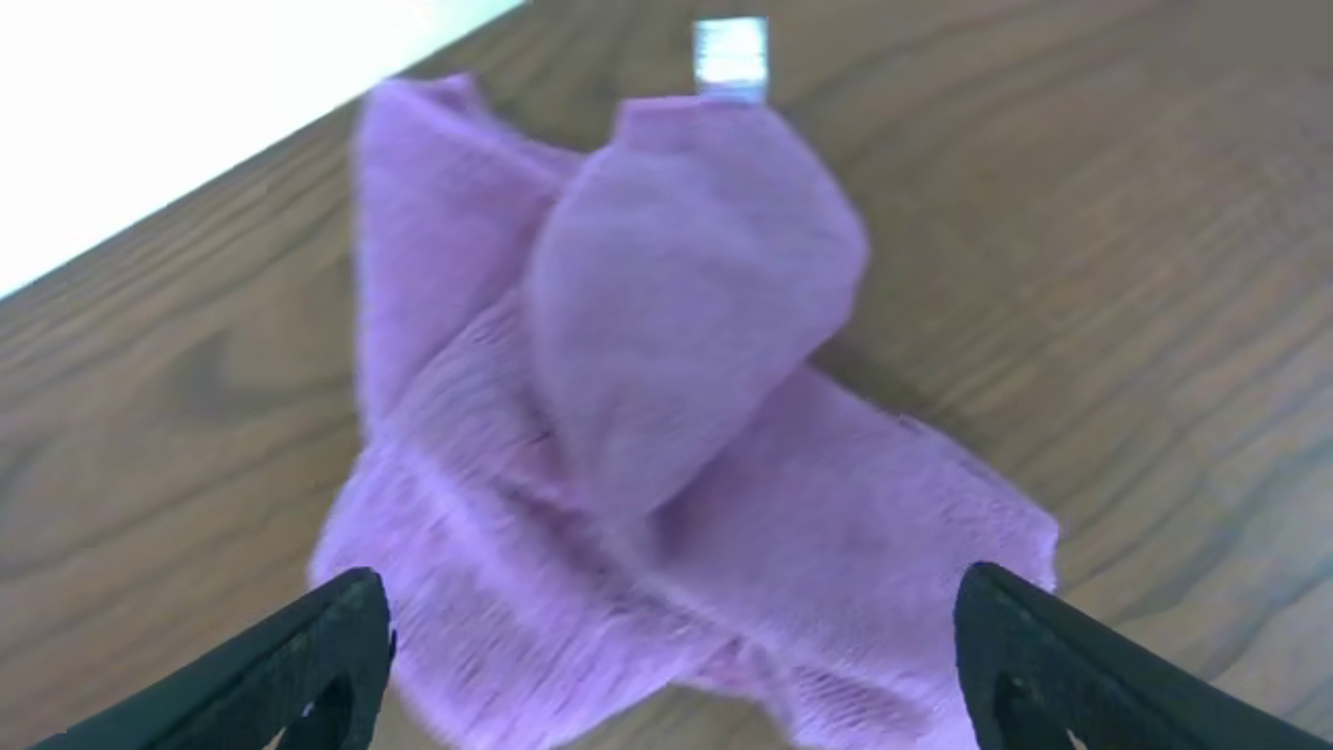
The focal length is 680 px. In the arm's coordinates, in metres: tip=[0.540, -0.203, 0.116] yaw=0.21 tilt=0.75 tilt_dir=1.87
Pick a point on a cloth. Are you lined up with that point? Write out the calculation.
Cloth: pixel (646, 519)
Going straight down, the gripper lands at: (685, 609)
Error right in the image ~ -0.009 m
Error up in the image ~ 0.020 m
Image right, in the arm's axes = (cos(yaw), sin(yaw)) = (cos(0.21), sin(0.21)) = (0.978, 0.208)
Image up, in the arm's axes = (-sin(yaw), cos(yaw)) = (-0.208, 0.978)
Move = error right * image right + error up * image up = -0.009 * (0.978, 0.208) + 0.020 * (-0.208, 0.978) = (-0.013, 0.018) m
Target = tip + move = (0.540, -0.203) + (-0.013, 0.018) = (0.527, -0.185) m
Distance to move = sqrt((-0.013)**2 + 0.018**2) = 0.022 m
Lined up (within 0.02 m)? 0.022 >= 0.02, so no
